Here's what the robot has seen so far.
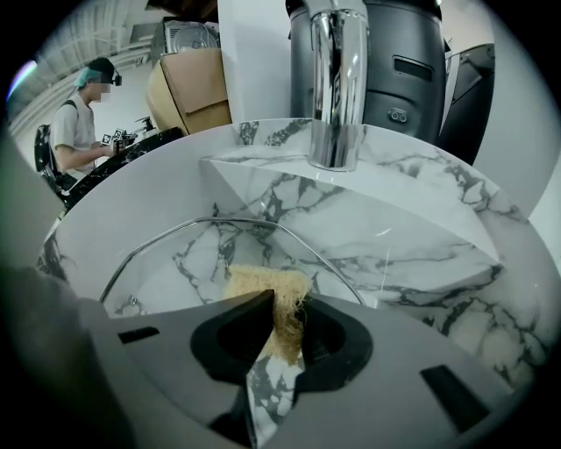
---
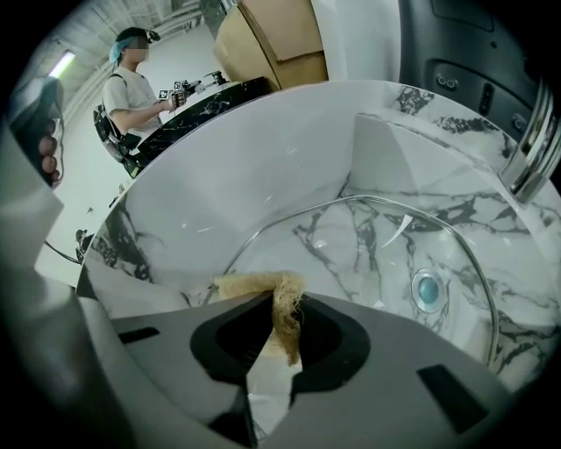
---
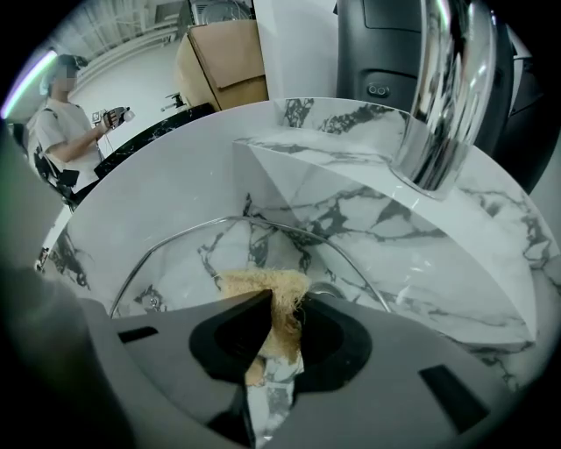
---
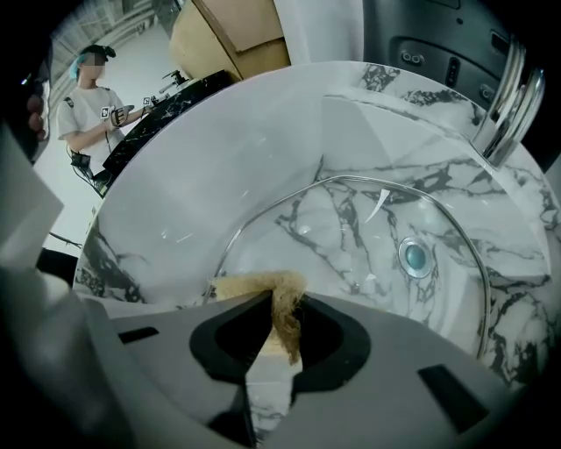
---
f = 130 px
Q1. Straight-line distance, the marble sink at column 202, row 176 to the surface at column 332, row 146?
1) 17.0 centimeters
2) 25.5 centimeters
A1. 1) 17.0 centimeters

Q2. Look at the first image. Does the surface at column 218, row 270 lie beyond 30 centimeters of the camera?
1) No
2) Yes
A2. 1) No

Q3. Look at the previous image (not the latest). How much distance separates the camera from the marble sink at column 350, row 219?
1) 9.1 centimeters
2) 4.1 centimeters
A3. 1) 9.1 centimeters

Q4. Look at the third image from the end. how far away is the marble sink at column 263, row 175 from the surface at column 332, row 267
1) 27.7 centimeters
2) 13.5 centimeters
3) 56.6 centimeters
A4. 2) 13.5 centimeters

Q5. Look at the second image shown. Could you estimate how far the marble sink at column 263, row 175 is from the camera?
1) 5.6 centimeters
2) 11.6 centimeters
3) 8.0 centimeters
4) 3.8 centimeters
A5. 2) 11.6 centimeters

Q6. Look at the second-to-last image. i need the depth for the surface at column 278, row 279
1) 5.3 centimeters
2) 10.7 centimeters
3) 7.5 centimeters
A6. 2) 10.7 centimeters

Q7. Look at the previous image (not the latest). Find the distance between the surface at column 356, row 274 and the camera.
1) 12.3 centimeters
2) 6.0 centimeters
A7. 1) 12.3 centimeters

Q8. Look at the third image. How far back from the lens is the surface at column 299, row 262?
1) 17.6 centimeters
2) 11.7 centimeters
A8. 1) 17.6 centimeters

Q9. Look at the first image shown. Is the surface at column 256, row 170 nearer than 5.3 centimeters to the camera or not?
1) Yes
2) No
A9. 2) No

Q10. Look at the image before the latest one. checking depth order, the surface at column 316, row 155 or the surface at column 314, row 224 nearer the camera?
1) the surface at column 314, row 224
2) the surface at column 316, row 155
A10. 2) the surface at column 316, row 155

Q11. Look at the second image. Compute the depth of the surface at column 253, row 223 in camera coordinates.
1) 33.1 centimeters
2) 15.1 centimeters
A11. 2) 15.1 centimeters

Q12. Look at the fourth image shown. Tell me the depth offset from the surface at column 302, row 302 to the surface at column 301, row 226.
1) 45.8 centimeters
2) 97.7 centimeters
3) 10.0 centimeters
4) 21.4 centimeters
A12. 3) 10.0 centimeters

